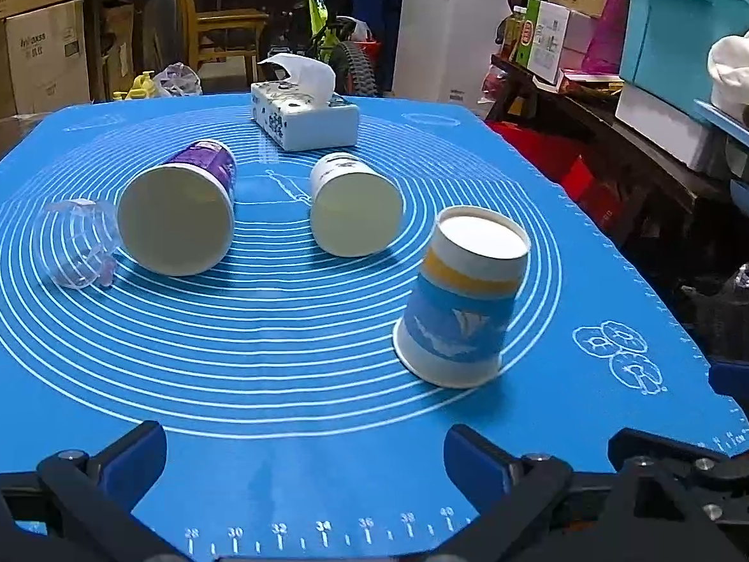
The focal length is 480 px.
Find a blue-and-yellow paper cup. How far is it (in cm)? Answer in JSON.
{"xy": [461, 307], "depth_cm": 22.5}
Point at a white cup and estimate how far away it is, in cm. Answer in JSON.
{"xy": [356, 202], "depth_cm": 31.8}
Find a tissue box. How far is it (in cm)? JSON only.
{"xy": [305, 113], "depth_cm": 46.1}
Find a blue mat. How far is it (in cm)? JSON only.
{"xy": [276, 358], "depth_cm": 26.4}
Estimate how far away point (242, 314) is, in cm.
29.2
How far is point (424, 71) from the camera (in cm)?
157.6
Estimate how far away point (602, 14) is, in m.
0.71
